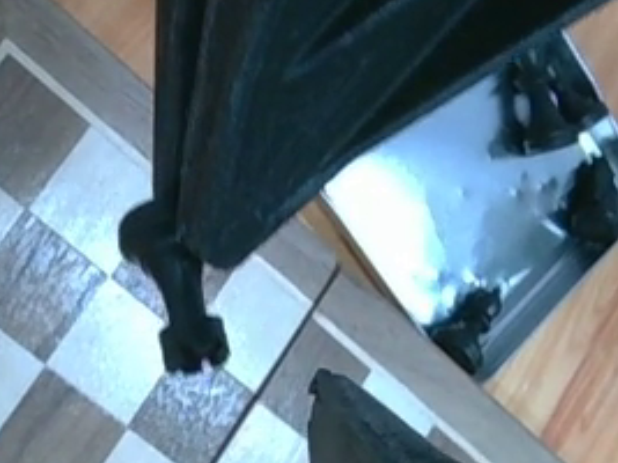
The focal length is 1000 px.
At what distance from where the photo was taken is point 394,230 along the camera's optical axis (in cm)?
35.7

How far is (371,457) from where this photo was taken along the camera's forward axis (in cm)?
11.1

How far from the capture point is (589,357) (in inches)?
15.85

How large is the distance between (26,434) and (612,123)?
0.253 meters

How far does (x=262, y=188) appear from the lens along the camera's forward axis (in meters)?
0.159

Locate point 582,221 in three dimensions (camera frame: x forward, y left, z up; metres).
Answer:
(0.397, -0.100, 0.003)

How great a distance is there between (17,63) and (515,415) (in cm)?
22.4

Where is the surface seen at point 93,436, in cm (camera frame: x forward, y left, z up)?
(27.0, 6.0, -5.7)

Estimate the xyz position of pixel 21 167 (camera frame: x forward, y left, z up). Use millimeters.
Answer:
(265, 78, 17)

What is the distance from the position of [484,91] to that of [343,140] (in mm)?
230

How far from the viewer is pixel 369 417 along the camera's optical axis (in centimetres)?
12.3

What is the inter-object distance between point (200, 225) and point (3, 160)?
12.5 centimetres

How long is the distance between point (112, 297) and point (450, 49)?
14.4 centimetres

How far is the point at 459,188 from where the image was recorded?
37.4 cm

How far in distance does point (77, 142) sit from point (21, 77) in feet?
0.076

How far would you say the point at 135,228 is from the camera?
0.166m

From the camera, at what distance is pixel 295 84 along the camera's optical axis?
15.0 centimetres

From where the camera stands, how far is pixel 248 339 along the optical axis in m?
0.297
